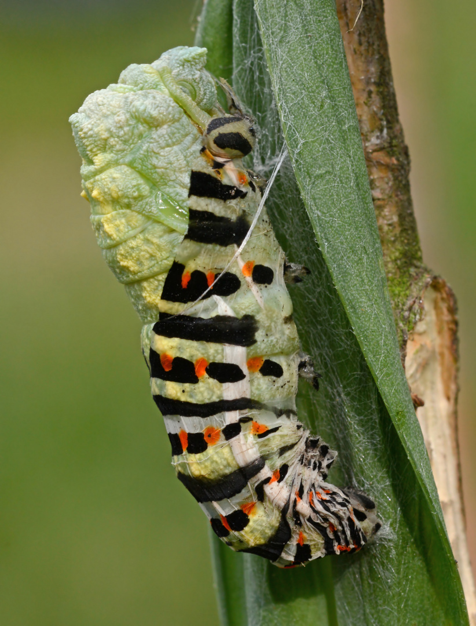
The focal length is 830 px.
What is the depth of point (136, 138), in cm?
5.1
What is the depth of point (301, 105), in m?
0.04
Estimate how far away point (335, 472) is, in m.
0.05
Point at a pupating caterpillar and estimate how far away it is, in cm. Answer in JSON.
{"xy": [212, 310], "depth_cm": 5.0}
